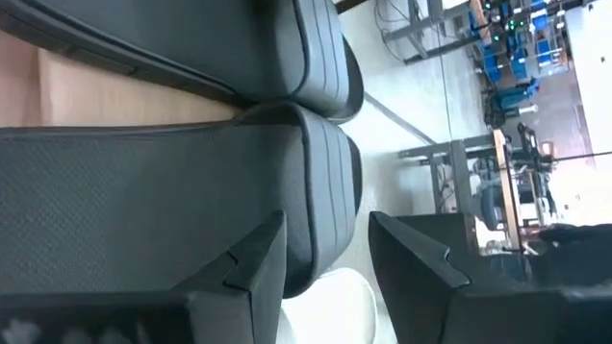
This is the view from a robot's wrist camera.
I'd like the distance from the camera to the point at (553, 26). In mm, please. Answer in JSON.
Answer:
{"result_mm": 4845}
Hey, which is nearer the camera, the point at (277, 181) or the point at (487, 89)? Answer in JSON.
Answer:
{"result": "point at (277, 181)"}
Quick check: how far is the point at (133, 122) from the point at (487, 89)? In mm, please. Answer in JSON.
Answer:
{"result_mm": 7098}
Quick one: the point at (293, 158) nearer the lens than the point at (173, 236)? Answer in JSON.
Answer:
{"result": false}
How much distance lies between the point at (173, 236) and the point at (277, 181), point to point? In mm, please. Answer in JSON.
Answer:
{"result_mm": 71}
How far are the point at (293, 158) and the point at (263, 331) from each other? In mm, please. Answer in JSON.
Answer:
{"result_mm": 140}
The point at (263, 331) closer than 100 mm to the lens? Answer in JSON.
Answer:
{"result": true}
